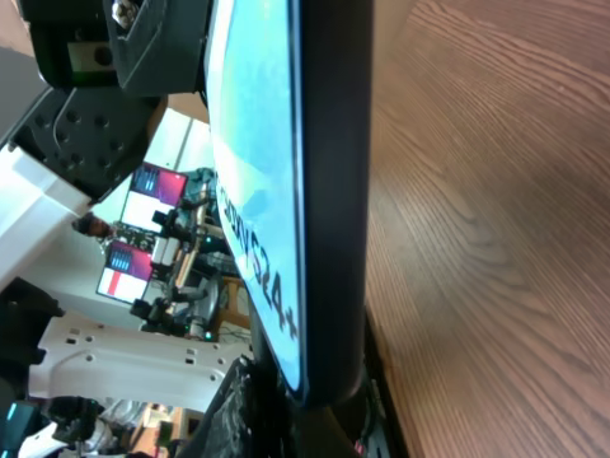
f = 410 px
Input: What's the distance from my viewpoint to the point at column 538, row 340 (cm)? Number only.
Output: 33.9
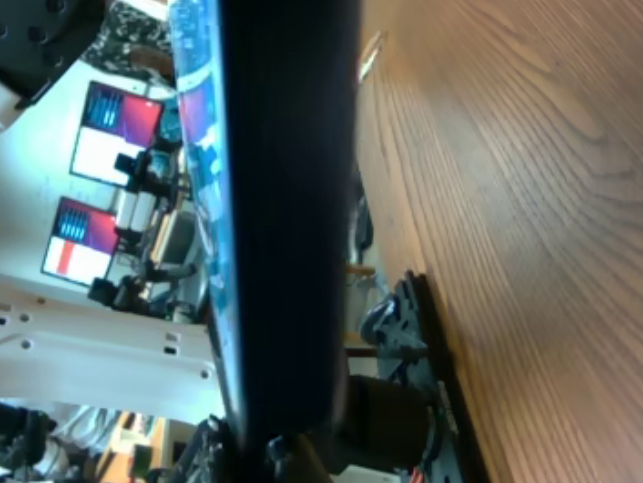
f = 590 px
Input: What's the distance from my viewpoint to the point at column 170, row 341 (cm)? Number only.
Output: 37.7
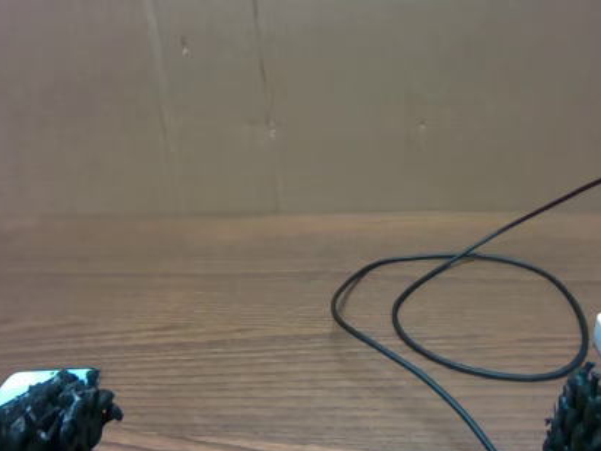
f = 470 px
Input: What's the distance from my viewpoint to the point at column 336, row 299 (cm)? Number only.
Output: 45.1
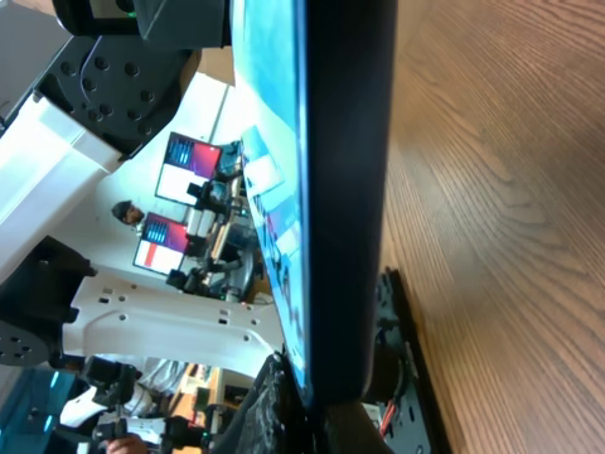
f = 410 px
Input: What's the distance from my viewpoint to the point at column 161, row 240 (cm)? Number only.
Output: 386.0
